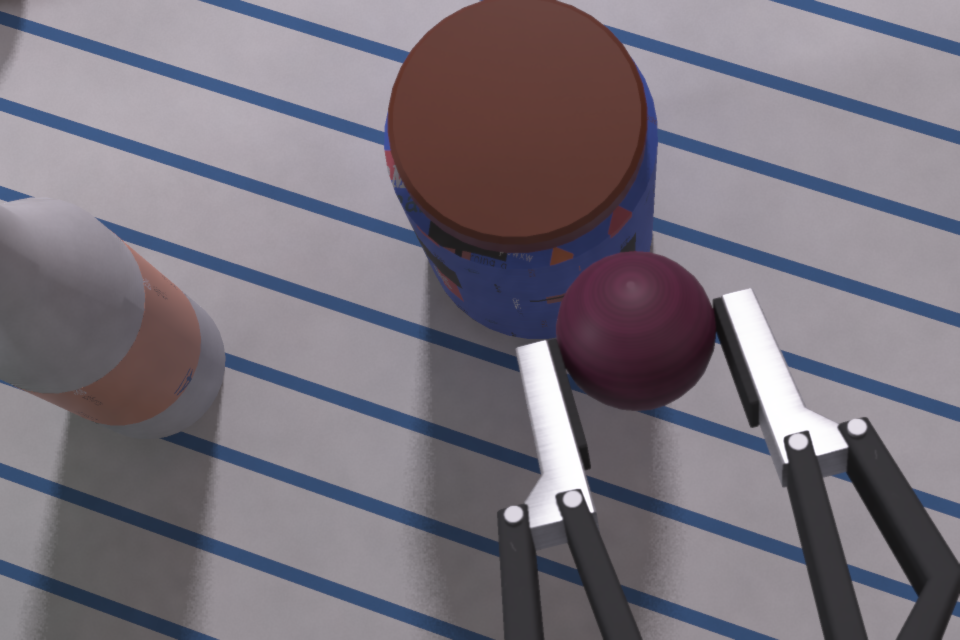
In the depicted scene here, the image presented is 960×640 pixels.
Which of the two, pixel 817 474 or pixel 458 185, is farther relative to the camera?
pixel 458 185

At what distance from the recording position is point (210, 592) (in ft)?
2.15

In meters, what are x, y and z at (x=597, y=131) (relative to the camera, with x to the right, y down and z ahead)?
(0.036, -0.058, 0.528)

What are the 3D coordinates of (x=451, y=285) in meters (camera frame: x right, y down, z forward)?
(-0.010, -0.012, 0.617)

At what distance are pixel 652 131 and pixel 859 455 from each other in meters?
0.16

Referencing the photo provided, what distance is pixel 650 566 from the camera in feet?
2.11

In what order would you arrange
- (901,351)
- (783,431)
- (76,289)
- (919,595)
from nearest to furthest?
(919,595) → (783,431) → (76,289) → (901,351)

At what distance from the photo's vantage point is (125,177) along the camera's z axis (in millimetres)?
692

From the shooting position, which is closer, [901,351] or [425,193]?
[425,193]

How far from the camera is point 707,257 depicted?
665 millimetres

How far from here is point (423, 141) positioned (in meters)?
0.53

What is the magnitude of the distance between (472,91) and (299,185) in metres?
0.17

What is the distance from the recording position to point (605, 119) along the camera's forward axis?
20.81 inches

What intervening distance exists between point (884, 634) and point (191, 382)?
273 mm

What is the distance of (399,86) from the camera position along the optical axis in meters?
0.54

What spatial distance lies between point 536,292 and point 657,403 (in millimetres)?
132

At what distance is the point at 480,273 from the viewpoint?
0.56 m
